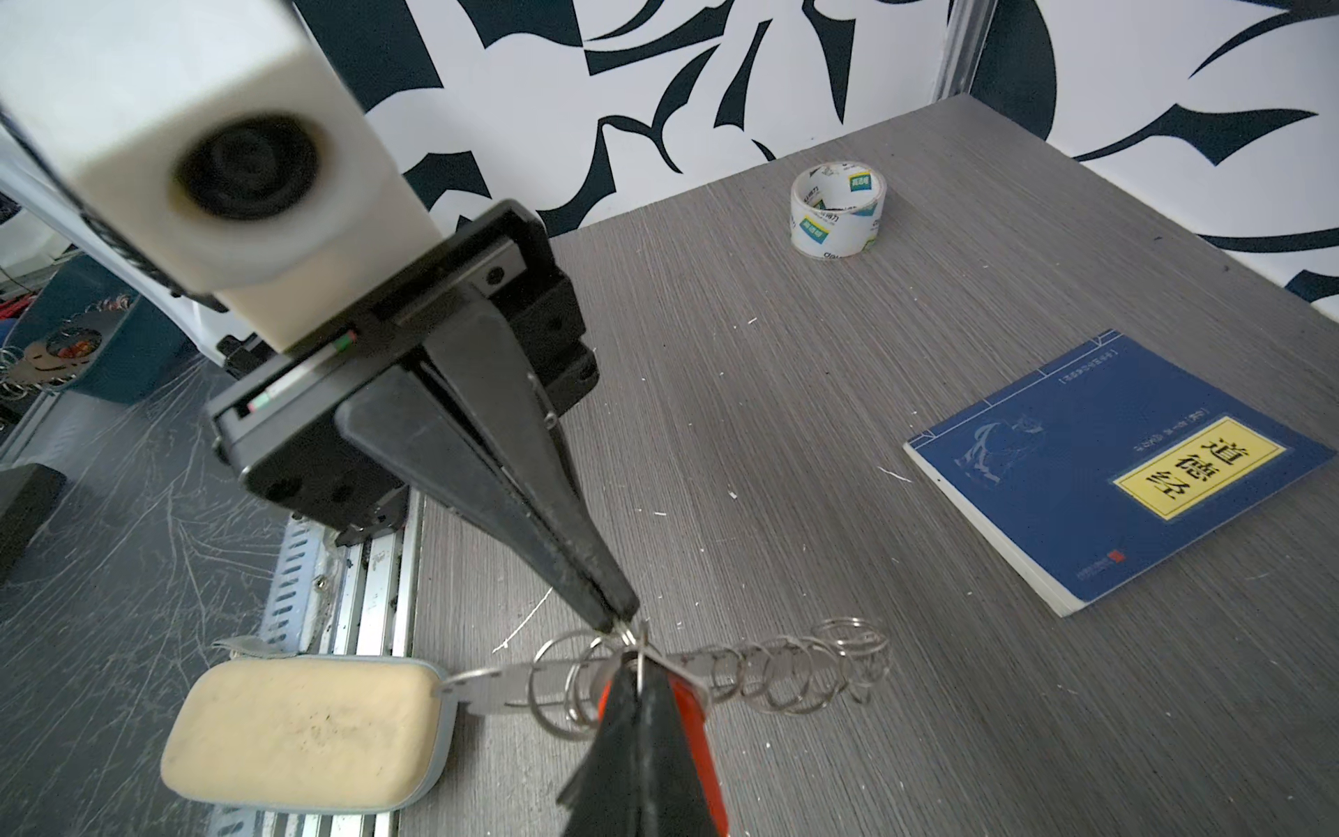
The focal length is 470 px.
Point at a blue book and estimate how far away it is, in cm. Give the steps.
Pixel: (1109, 457)
Opposite edges: (1063, 356), (1178, 549)
Size in pixels = √((1178 − 1063)² + (549 − 356)²) = 225 px
Real size ≈ 14.3 cm
Distance from the camera = focal length × real size / size in pixels = 470 × 14.3 / 225 = 29.9 cm
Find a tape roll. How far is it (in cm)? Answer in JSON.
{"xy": [839, 193], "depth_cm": 50.1}
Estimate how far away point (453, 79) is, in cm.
53.6
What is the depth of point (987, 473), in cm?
31.5
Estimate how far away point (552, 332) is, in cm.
16.5
